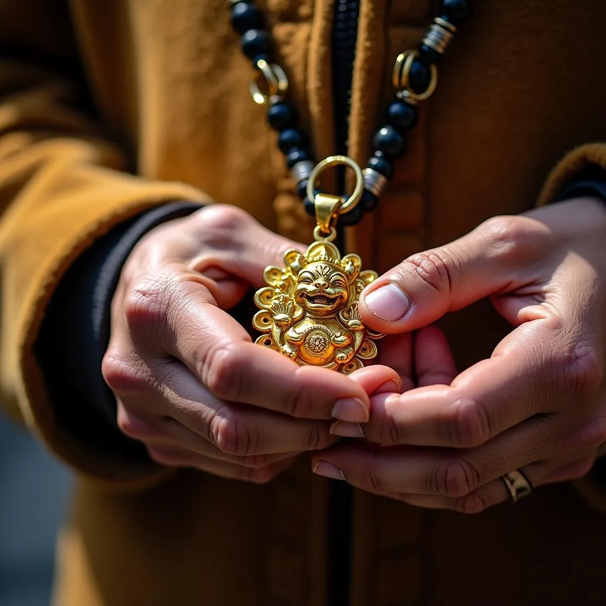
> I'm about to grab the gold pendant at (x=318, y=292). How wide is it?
3 centimetres.
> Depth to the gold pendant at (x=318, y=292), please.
32 centimetres.
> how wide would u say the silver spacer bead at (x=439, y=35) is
1 centimetre.
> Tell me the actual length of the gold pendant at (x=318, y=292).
7 centimetres.
